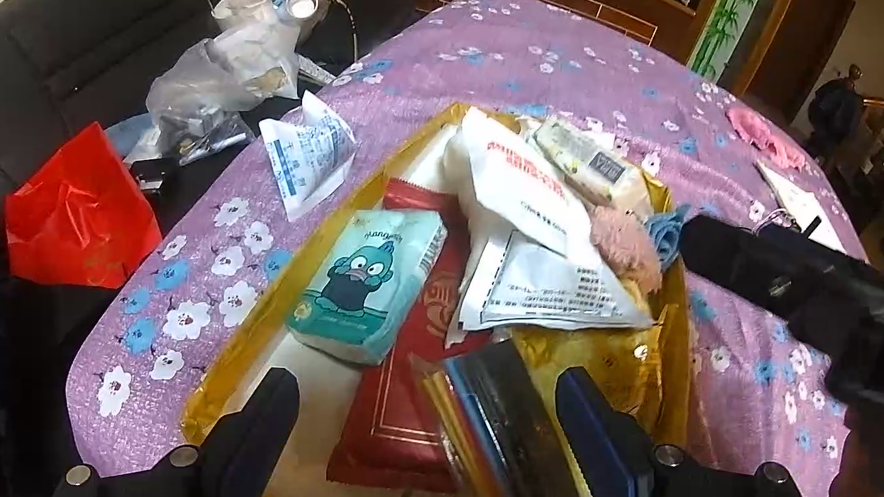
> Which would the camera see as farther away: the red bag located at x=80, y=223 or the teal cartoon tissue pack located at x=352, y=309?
the red bag
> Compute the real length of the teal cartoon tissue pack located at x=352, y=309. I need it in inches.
roughly 3.0 inches
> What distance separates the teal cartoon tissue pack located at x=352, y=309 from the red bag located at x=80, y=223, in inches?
roughly 28.7 inches
